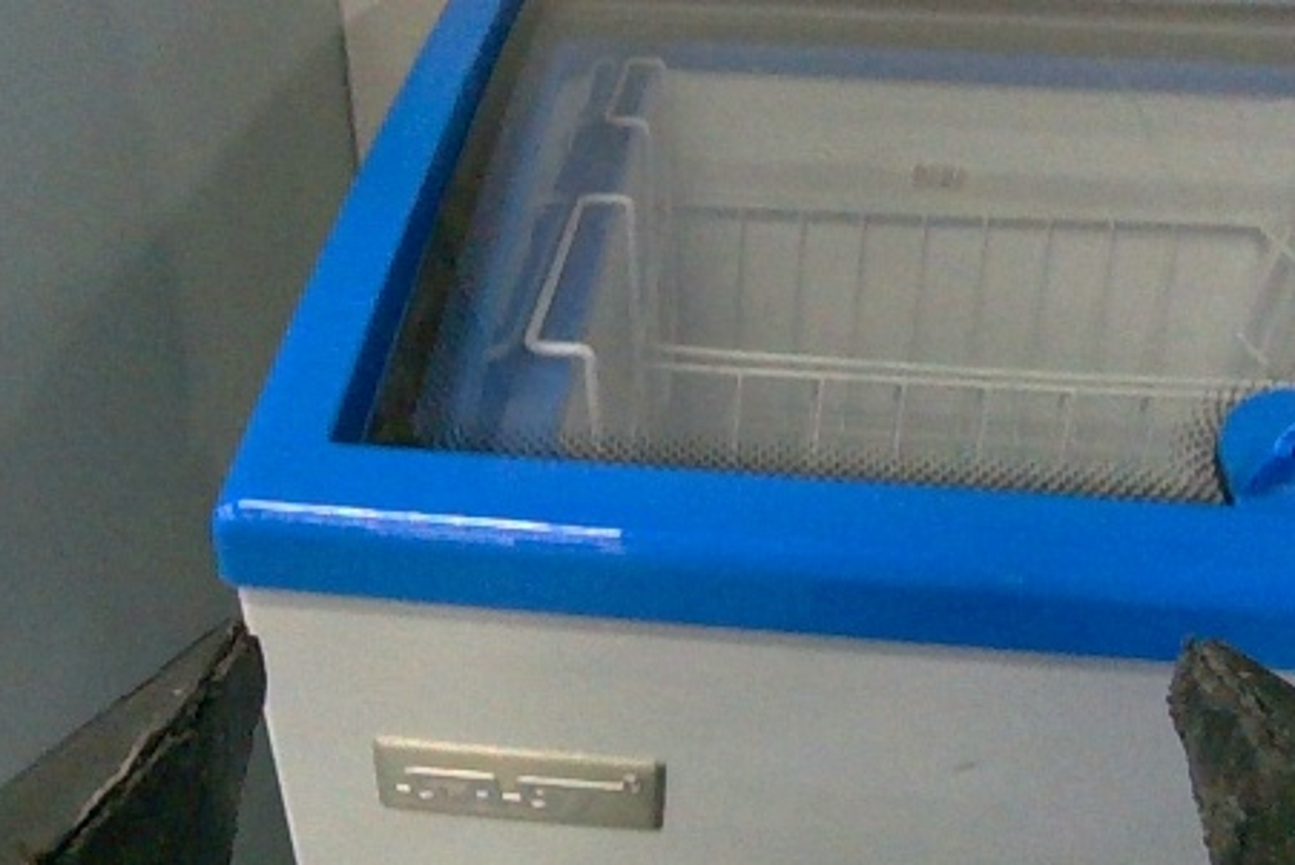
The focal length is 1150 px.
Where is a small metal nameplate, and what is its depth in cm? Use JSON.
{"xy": [521, 785], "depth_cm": 28.1}
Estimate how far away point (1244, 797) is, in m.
0.090
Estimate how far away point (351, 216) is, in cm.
31.7
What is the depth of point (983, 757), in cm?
26.0
